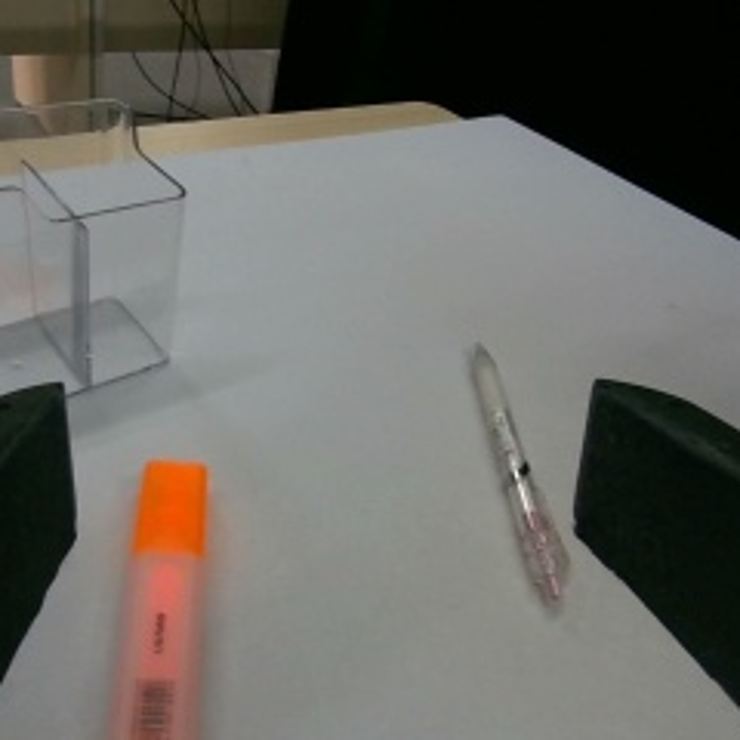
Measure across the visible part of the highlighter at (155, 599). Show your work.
True span ≈ 2.3 cm
Edges: (128, 598), (201, 602)
Apparent span = √((201 - 128)² + (602 - 598)²) = 73 px
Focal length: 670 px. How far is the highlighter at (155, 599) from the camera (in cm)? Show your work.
Distance from the camera = focal length × true span / apparent span = 670 × 2.3 / 73 = 21.1 cm
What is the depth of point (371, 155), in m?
0.547
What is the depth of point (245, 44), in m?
1.794
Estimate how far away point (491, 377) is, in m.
0.343
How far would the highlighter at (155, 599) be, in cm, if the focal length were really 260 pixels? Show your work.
Distance from the camera = focal length × true span / apparent span = 260 × 2.3 / 73 = 8.2 cm
